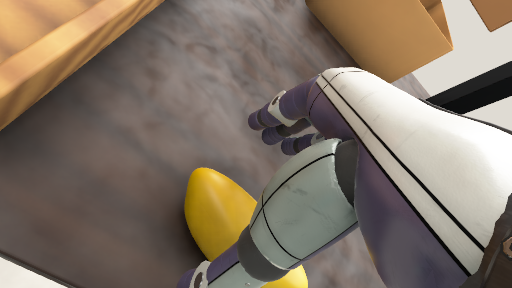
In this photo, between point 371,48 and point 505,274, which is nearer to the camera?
point 505,274

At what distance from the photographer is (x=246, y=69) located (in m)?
0.285

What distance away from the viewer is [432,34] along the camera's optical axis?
0.402 meters

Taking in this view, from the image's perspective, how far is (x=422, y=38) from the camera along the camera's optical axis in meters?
0.410

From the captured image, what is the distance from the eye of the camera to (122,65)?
0.202 m

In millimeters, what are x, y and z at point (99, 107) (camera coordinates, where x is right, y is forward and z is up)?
(-100, 181, 23)

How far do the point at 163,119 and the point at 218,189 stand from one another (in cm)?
7.4

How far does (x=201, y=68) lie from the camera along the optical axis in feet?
0.813

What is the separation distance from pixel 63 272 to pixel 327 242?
134mm

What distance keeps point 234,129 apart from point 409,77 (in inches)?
20.96

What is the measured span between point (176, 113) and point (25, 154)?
9.5cm

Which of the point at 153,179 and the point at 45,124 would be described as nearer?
the point at 45,124

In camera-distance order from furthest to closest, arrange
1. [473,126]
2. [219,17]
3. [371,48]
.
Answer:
1. [371,48]
2. [219,17]
3. [473,126]

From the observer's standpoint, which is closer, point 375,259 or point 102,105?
point 375,259

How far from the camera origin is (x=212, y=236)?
17.0cm

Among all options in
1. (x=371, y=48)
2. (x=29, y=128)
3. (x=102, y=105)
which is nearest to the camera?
(x=29, y=128)

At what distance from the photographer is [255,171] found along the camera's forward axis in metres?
0.244

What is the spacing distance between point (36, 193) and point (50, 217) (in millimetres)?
14

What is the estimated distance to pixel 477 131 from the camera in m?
0.061

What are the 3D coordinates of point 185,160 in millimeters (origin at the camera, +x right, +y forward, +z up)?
(-51, 206, -12)

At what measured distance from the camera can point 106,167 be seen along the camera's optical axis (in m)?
0.171

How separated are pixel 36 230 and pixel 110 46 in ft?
0.419

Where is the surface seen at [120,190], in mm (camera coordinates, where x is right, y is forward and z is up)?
(-82, 171, -28)
